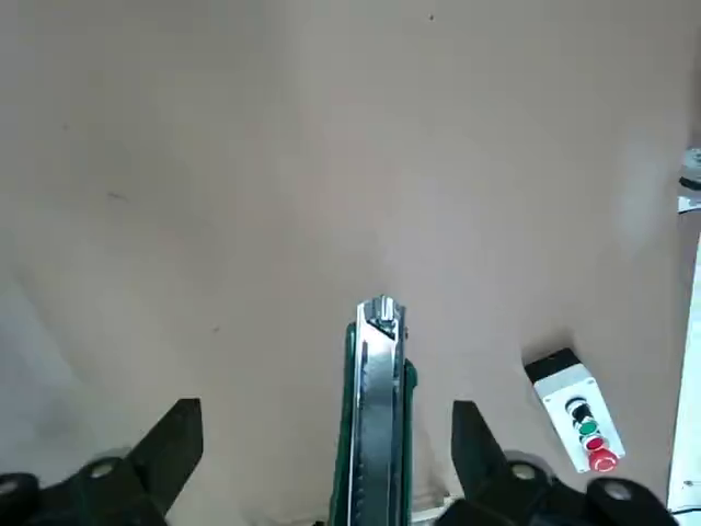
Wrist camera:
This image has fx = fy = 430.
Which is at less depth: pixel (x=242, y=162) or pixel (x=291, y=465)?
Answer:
Pixel (x=242, y=162).
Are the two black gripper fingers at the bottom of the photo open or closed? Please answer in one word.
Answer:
Open
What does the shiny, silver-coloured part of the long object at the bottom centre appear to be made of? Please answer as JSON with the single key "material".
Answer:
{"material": "metal"}
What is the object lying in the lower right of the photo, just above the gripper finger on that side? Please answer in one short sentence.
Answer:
It is a small control box with coloured buttons.
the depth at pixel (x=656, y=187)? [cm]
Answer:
49.2 centimeters.
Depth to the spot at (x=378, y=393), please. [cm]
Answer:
18.7 centimeters.
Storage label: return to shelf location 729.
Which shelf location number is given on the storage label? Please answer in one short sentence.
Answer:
The shelf location number is 729.
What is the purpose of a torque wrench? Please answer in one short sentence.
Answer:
A torque wrench is used to tighten a fastener to a specified torque.
